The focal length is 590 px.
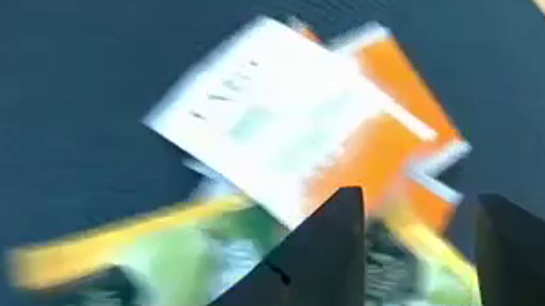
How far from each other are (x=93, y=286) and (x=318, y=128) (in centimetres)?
9.4

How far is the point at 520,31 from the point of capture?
304mm

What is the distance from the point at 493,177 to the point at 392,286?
0.266 feet

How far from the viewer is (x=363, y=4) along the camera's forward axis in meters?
0.28

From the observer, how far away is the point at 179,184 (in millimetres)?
215

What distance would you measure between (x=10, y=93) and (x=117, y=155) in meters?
0.04

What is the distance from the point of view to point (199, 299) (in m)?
0.20

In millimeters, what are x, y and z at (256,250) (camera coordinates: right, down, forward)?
(-4, 32, 205)

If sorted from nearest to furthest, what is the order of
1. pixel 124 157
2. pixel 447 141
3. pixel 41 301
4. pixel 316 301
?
pixel 316 301 < pixel 41 301 < pixel 124 157 < pixel 447 141

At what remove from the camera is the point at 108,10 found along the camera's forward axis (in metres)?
0.24

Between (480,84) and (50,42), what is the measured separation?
18.8 centimetres

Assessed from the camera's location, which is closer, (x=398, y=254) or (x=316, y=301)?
(x=316, y=301)

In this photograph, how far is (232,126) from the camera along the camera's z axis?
0.738ft

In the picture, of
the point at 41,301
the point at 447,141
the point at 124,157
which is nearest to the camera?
the point at 41,301

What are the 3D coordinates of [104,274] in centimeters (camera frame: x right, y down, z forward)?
(-5.0, 3.7, 19.4)

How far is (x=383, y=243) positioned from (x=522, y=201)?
0.266 feet

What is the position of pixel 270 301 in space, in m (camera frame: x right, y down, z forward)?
(0.000, 0.016, 0.067)

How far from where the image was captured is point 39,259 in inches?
7.60

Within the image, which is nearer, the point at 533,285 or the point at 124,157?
the point at 533,285

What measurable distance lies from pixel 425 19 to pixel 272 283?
245 millimetres

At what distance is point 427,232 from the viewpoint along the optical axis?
0.716ft

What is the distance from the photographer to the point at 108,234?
0.656ft

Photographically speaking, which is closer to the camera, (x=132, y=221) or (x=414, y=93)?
(x=132, y=221)
